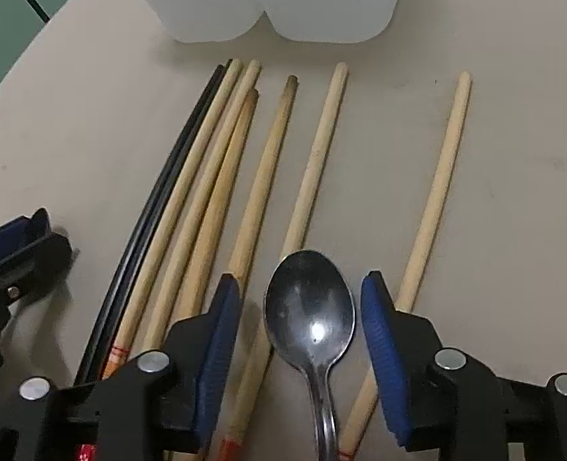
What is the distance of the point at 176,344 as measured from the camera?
0.091 meters

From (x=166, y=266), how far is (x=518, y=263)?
0.432 feet

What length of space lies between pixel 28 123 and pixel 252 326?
0.260m

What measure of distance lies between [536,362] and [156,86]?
0.236 meters

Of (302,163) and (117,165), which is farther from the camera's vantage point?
(117,165)

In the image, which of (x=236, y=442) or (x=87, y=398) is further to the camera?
(x=236, y=442)

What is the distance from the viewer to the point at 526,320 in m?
0.112

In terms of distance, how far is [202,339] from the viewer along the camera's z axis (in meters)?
0.092

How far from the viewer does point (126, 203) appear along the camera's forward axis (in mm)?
191

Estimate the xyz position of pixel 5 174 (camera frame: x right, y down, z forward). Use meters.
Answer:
(-0.208, -0.034, 0.251)

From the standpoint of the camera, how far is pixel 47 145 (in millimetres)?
244

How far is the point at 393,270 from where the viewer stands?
135 millimetres

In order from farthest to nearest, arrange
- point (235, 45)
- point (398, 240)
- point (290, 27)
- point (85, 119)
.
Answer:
point (85, 119)
point (235, 45)
point (290, 27)
point (398, 240)

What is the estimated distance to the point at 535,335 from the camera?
0.109 metres

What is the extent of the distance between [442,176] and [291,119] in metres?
0.074

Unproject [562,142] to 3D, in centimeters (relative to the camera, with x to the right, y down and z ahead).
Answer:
(11.0, -3.1, 13.1)

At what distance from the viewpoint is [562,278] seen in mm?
112

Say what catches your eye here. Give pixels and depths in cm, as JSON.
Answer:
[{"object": "metal spoon", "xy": [310, 312], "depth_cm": 12.1}]
